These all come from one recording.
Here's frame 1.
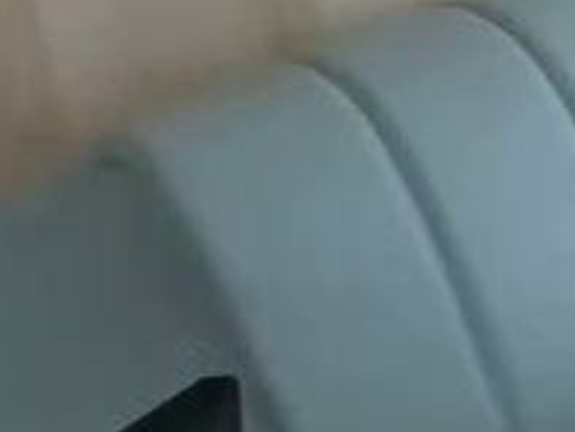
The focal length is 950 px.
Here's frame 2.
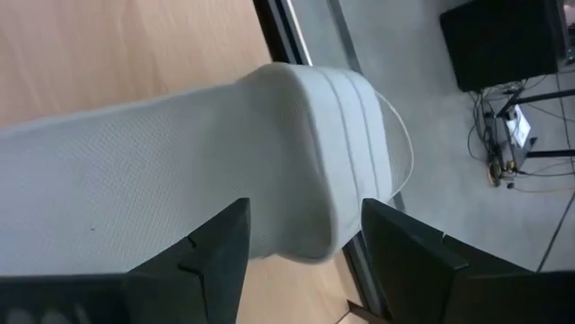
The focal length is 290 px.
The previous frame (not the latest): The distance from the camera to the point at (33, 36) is 15.3 cm.
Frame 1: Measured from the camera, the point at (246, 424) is 11.6 cm away.
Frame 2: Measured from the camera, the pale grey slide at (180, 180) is 13.5 cm away.
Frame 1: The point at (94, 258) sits 13.8 cm from the camera.
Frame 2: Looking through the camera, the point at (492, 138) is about 244.9 cm away.
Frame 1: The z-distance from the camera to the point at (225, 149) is 10.4 cm.
